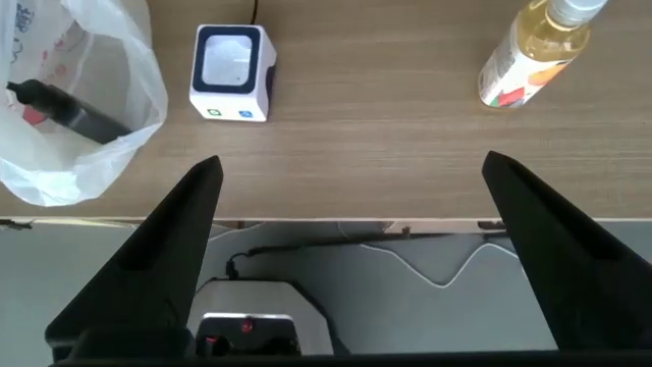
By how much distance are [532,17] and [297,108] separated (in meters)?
0.29

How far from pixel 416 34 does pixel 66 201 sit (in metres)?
0.54

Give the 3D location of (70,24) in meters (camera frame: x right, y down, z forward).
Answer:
(-0.407, -0.252, 0.521)

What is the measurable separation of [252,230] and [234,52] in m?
0.84

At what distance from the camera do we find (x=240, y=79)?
17.03 inches

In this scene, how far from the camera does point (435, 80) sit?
0.47 m

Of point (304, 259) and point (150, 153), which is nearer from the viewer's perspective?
point (150, 153)

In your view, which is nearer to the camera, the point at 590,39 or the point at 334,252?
the point at 590,39

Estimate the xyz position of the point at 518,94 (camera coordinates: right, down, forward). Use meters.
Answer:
(0.227, -0.106, 0.393)

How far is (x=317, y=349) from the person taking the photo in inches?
35.06

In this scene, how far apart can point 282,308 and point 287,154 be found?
2.091 ft

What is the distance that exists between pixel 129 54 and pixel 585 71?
0.65m

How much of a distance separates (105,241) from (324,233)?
821 mm

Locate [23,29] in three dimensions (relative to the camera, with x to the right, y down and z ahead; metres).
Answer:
(-0.406, -0.207, 0.440)

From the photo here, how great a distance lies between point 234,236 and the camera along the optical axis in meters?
1.19

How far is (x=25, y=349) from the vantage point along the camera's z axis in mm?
1148

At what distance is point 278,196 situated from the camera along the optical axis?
1.473 feet

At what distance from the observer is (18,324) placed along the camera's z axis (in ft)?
3.84

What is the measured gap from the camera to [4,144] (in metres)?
0.38

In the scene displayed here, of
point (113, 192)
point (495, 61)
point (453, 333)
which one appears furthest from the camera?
point (453, 333)

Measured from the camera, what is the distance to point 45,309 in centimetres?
117.8

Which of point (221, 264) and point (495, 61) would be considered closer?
point (495, 61)

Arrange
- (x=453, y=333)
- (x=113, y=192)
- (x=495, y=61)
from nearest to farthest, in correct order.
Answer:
(x=495, y=61)
(x=113, y=192)
(x=453, y=333)
